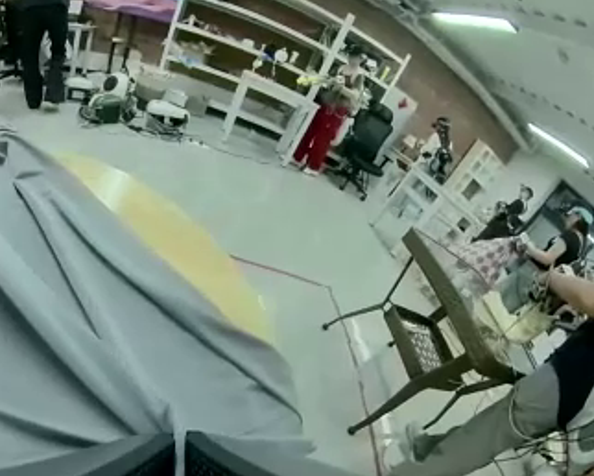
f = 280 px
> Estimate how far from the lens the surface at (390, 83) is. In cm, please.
about 410.8 cm
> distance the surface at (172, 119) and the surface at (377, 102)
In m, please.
about 2.795 m
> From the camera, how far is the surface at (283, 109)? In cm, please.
about 447.3 cm
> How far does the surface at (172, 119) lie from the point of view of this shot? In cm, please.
about 244.1 cm
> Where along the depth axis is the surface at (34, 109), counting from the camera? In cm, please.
about 178.0 cm
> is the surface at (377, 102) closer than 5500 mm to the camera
yep
